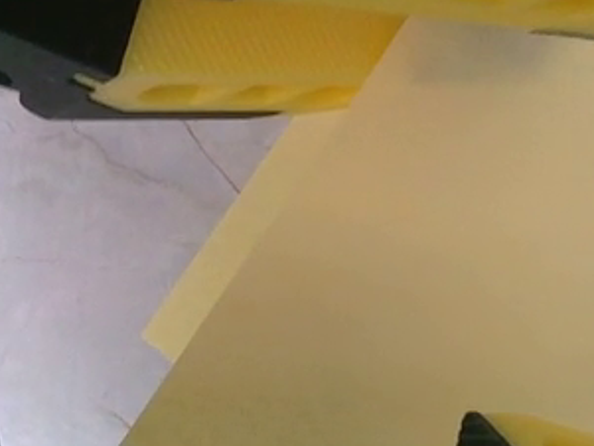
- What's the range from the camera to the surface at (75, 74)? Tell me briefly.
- The camera sees the surface at (75, 74) at a depth of 3.3 inches.
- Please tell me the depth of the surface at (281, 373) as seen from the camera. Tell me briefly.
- The distance between the lens and the surface at (281, 373) is 5.9 inches.
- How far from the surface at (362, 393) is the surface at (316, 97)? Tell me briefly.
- Straight-line distance, the surface at (316, 97) to the surface at (362, 393): 2.5 inches.
